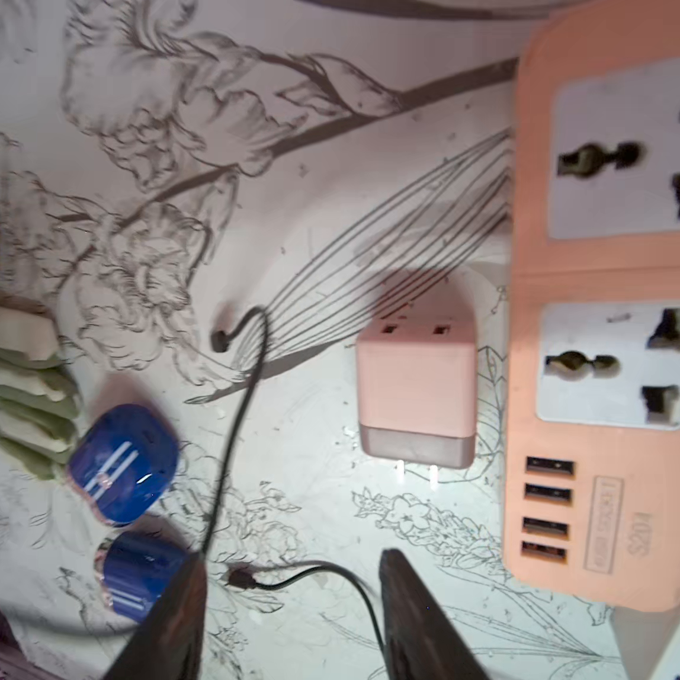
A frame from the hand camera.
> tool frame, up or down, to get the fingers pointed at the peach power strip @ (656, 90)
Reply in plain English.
In the gripper frame, pointing straight at the peach power strip @ (656, 90) requires the gripper to move up.
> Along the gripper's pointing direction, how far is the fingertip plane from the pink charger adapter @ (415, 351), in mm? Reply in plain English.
Depth-wise, along the approach, the pink charger adapter @ (415, 351) lies in front of the fingers by 54 millimetres.
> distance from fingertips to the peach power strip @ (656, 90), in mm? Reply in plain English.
The distance from the fingertips to the peach power strip @ (656, 90) is 131 millimetres.
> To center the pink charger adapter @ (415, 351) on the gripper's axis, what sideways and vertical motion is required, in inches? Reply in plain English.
Aligning the claw with the pink charger adapter @ (415, 351) in the gripper's own frame takes 1.5 inches right and 1.1 inches up.
